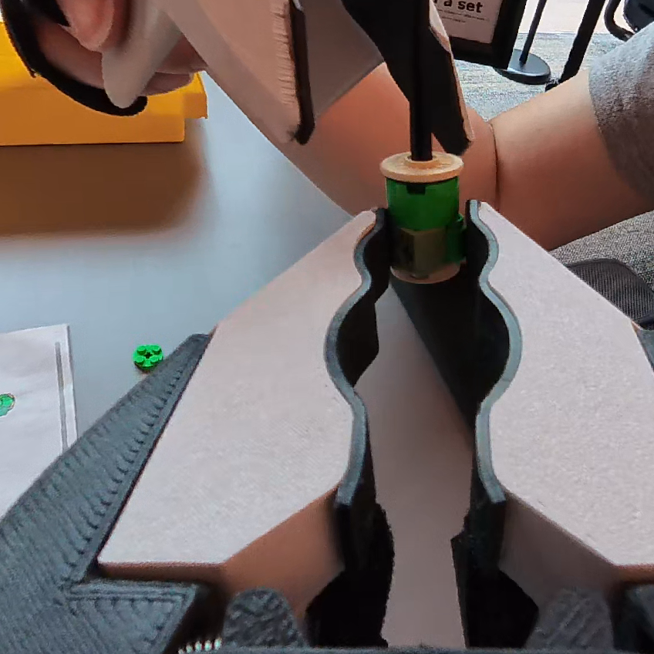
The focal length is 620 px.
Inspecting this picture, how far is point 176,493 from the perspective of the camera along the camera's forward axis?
0.078 m

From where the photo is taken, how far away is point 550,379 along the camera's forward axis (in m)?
0.083

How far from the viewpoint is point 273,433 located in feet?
0.271

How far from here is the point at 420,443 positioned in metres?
0.366

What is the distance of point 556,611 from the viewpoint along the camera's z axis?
0.059 metres

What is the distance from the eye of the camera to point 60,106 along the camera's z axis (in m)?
0.482
